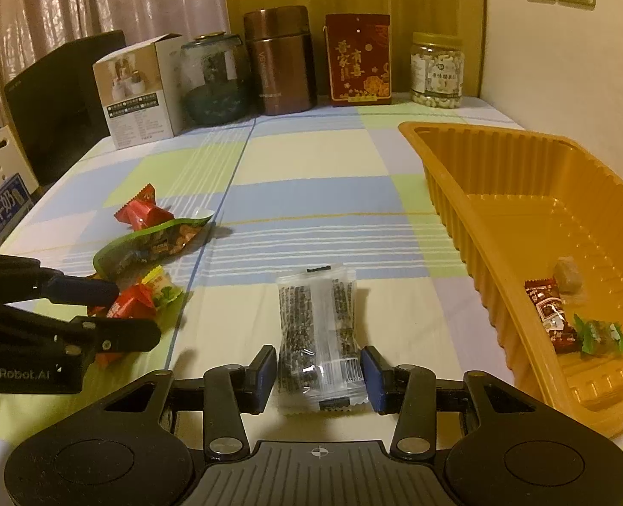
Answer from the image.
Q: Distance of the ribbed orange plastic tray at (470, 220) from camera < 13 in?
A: yes
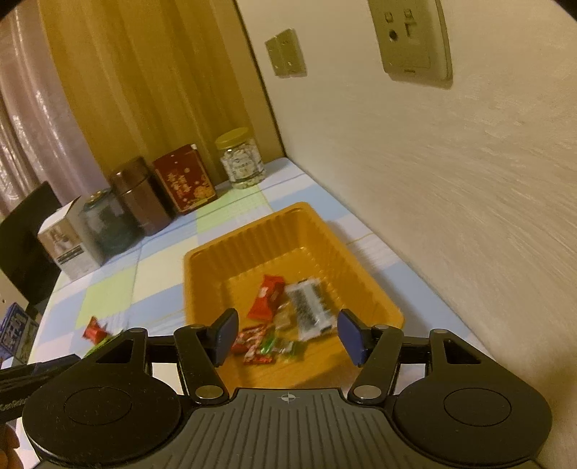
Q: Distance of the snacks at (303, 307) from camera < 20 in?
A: yes
